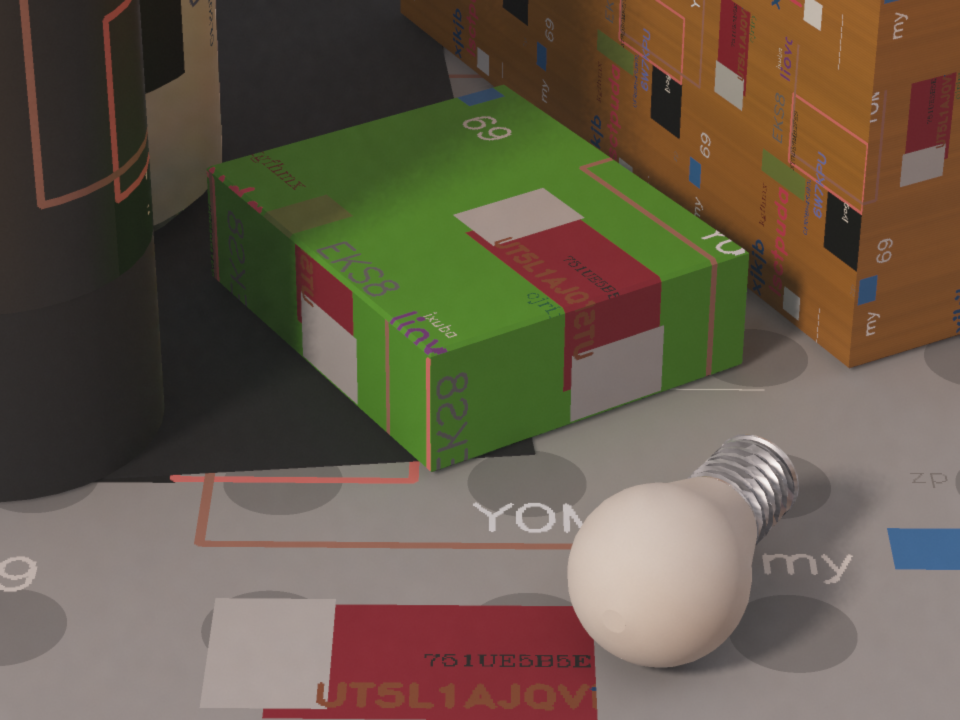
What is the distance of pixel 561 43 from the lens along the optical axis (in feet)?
2.069

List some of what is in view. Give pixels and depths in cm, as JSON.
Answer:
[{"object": "box", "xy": [475, 272], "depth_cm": 53.8}]

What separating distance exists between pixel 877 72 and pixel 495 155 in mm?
90

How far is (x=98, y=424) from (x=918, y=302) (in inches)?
6.48

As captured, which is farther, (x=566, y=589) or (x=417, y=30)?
(x=417, y=30)

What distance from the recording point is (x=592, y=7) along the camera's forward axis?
61.4cm

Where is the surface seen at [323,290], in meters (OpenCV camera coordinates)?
(-0.030, -0.013, 0.544)

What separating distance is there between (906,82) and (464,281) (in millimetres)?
91

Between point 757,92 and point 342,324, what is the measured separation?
0.097 m

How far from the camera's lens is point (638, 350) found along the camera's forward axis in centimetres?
54.2

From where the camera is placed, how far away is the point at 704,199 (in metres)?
0.592

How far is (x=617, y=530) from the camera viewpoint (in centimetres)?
46.4

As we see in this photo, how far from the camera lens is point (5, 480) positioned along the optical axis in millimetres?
516

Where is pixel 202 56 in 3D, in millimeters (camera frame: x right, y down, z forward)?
(-59, -64, 595)

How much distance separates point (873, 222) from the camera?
1.782 feet

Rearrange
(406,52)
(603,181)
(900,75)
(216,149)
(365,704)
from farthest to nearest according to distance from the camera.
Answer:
(406,52) → (216,149) → (603,181) → (900,75) → (365,704)

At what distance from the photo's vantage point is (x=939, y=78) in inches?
21.02

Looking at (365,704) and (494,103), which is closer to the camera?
(365,704)
